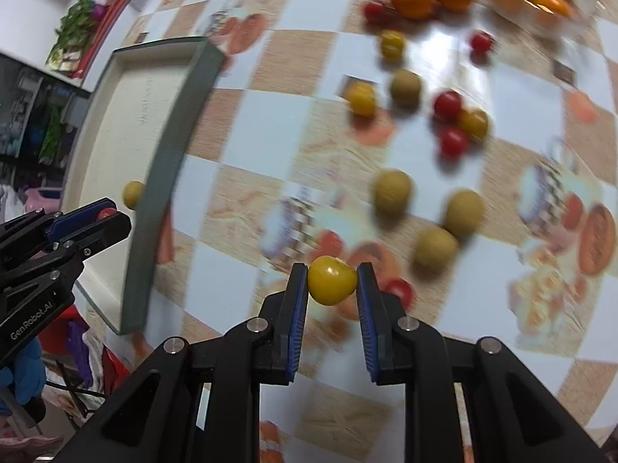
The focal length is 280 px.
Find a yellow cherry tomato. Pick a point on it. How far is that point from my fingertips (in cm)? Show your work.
Where the fingertips would meet: at (333, 279), depth ≈ 12.9 cm
Yellow cherry tomato: at (331, 278), depth ≈ 10.8 cm
Forward = object depth - fingertip depth = 10.8 - 12.9 = -2.1 cm
Right of the fingertips ≈ -0.1 cm
Down from the fingertips ≈ -0.7 cm
Straight-line distance = √(forward² + right² + down²) = √((-2.1)² + (-0.1)² + (-0.7)²) = 2.2 cm
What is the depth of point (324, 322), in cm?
17.6
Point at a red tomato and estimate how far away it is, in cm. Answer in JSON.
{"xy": [448, 103], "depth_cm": 15.3}
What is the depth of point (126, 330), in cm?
19.0
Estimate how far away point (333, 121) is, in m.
0.191
